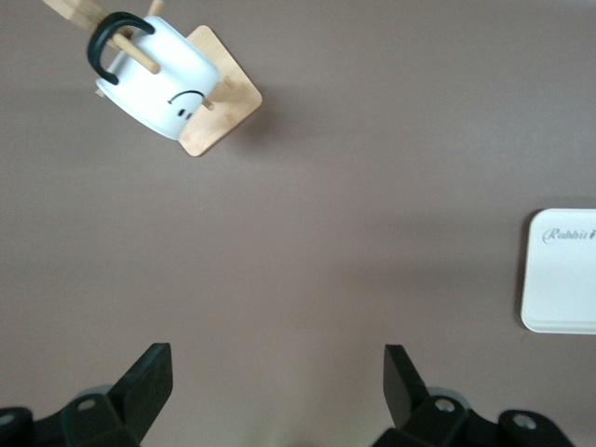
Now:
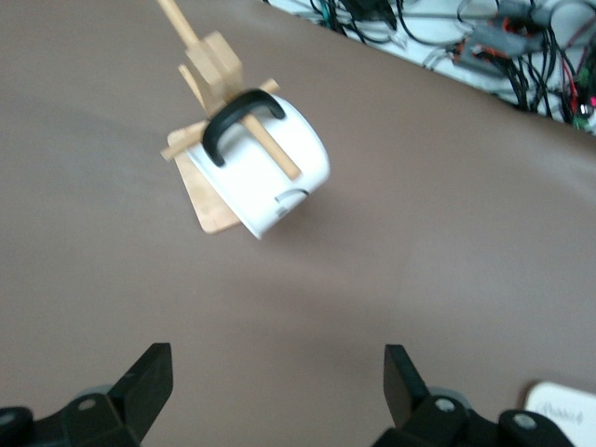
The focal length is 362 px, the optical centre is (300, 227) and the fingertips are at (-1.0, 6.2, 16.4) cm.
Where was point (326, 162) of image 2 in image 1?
[204, 60]
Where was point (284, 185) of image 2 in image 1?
[174, 90]
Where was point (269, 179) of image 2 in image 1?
[159, 84]
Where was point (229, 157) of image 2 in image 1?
[121, 75]
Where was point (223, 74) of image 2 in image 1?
[74, 7]
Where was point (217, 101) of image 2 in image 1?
[89, 30]
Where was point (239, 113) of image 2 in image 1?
[106, 35]
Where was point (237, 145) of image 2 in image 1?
[126, 64]
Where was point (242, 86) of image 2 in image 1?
[104, 11]
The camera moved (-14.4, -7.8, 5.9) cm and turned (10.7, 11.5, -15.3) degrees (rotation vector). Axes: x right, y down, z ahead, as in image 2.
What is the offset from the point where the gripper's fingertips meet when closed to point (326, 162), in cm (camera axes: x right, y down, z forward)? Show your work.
In image 1: (204, 60)
Lens distortion: small
Without the rotation = (204, 60) rotated by (-10.7, -11.5, 15.3) degrees = (172, 100)
Shift in x = 172 - 326 = -154 px
Pixels from centre = 172 - 300 = -128 px
Depth = (focal length × move right - pixels from centre × move ahead) / shift = (362 × (-14.4) - (-128) × 5.9) / (-154) = (-5212.8 - (-755.2)) / (-154) = -4457.6 / (-154) = 28.9 cm
Right of the camera = (x - centre x) × depth / focal length = (326 - 300) × 28.9 / 362 = 2.1 cm
Down from the camera = (y - centre y) × depth / focal length = (162 - 227) × 28.9 / 362 = -5.2 cm
Offset = (right, down, depth) - fingertips = (2.1, -5.2, 28.9) - (-1.0, 6.2, 16.4) = (3.1, -11.4, 12.5) cm
If I closed now, would that point be between the fingertips? no
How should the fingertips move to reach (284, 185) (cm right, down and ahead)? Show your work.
In image 1: (174, 90)
Lens distortion: small
Without the rotation = (174, 90) rotated by (-10.7, -11.5, 15.3) degrees = (131, 116)
Shift in x = 131 - 284 = -153 px
Pixels from centre = 131 - 300 = -169 px
Depth = (focal length × move right - pixels from centre × move ahead) / shift = (362 × (-14.4) - (-169) × 5.9) / (-153) = (-5212.8 - (-997.1)) / (-153) = -4215.7 / (-153) = 27.6 cm
Right of the camera = (x - centre x) × depth / focal length = (284 - 300) × 27.6 / 362 = -1.2 cm
Down from the camera = (y - centre y) × depth / focal length = (185 - 227) × 27.6 / 362 = -3.2 cm
Offset = (right, down, depth) - fingertips = (-1.2, -3.2, 27.6) - (-1.0, 6.2, 16.4) = (-0.2, -9.4, 11.2) cm
If I closed now, would that point be between the fingertips? no
